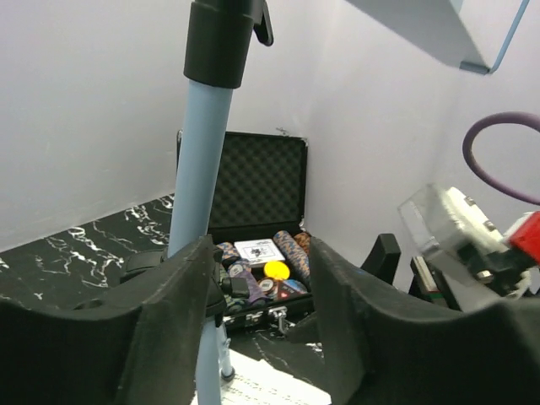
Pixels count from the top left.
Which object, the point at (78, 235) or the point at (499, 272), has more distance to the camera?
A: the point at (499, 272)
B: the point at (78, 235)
B
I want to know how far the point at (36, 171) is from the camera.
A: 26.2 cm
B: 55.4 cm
B
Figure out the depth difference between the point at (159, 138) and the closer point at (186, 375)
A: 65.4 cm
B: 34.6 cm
A
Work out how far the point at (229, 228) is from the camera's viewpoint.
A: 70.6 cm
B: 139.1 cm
A
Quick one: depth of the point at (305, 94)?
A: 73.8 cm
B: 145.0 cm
A
